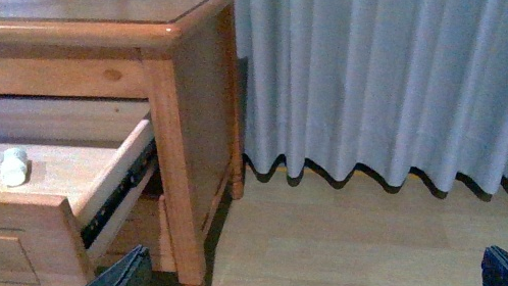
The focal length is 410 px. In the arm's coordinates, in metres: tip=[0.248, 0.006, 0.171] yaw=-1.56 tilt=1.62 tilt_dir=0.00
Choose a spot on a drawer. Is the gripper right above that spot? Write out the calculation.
Drawer: at (30, 239)
Where the gripper would land: below the picture
Offset right in the picture ~ -0.222 m
Offset up in the picture ~ 0.194 m
Picture right, in the arm's axes = (cos(yaw), sin(yaw)) = (cos(-1.56), sin(-1.56)) = (0.011, -1.000)
Picture up, in the arm's axes = (-sin(yaw), cos(yaw)) = (1.000, 0.011)
Move = offset right * picture right + offset up * picture up = -0.222 * (0.011, -1.000) + 0.194 * (1.000, 0.011) = (0.192, 0.224) m
New position = tip + move = (0.248, 0.006) + (0.192, 0.224) = (0.440, 0.230) m
Length of the move = sqrt(0.192**2 + 0.224**2) = 0.295 m
Lined up (within 0.02 m)? 0.295 >= 0.02, so no
